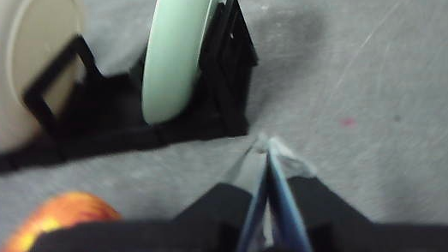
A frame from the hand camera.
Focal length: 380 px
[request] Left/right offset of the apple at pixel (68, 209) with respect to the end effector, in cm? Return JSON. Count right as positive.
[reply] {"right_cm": -11.3}
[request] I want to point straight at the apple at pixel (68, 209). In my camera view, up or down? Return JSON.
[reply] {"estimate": "down"}
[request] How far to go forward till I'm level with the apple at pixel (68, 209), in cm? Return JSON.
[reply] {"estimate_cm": 6.1}
